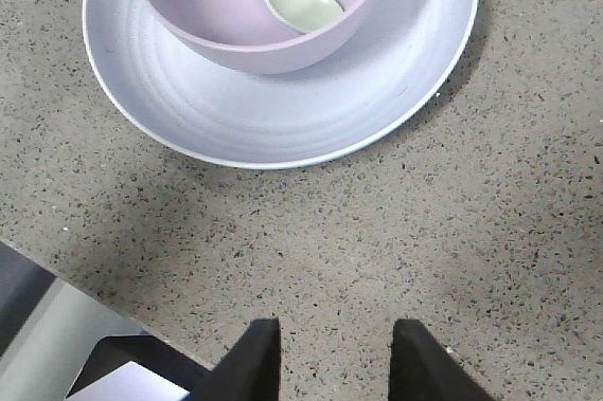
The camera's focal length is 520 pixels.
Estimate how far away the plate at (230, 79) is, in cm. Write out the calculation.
True size ≈ 18.2 cm
Endpoints: (98, 79), (445, 79)
Size in pixels = 445 − 98 = 347 px
Depth = focal length × true size ÷ size in pixels = 520 × 18.2 ÷ 347 = 27.3 cm
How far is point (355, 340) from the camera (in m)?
0.258
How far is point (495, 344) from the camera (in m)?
0.253
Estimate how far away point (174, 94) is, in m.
0.295
